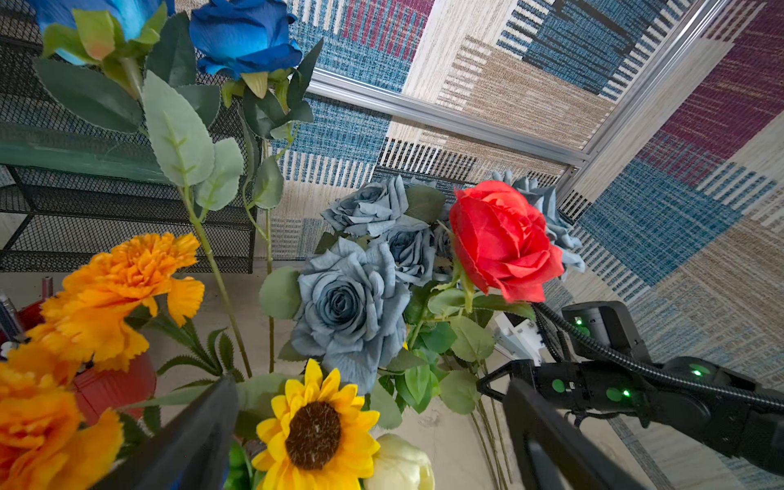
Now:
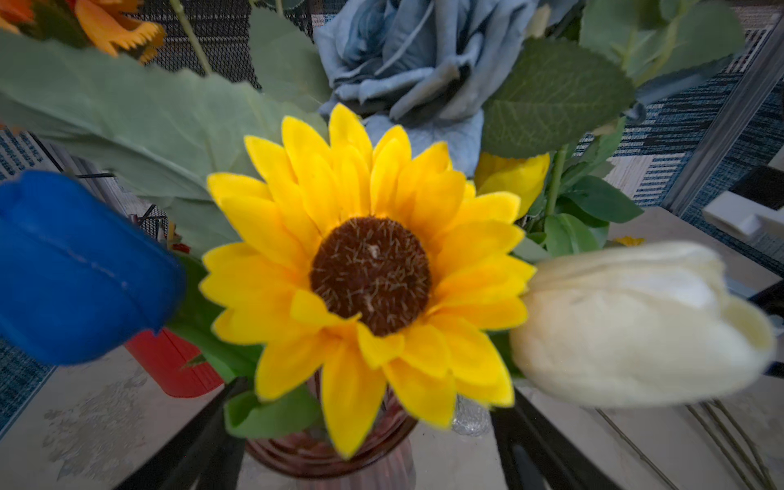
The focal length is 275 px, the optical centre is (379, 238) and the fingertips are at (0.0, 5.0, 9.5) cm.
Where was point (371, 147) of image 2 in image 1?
[322, 379]
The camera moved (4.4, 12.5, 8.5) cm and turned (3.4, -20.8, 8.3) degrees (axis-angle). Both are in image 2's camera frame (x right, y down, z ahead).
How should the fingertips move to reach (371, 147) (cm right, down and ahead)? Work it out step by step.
Match in image 1: (322, 379)
Lens distortion: small, but non-square pixels can throw off triangulation
Depth by eye ~ 8.4 cm
Right of the camera ~ -0.3 cm
Down from the camera ~ -2.6 cm
From the fingertips = (right, down, depth) - fingertips = (-0.3, -2.6, 8.4) - (0.0, 5.0, 9.5) = (-0.3, -7.6, -1.1) cm
Would the fingertips close on that exact spot? no
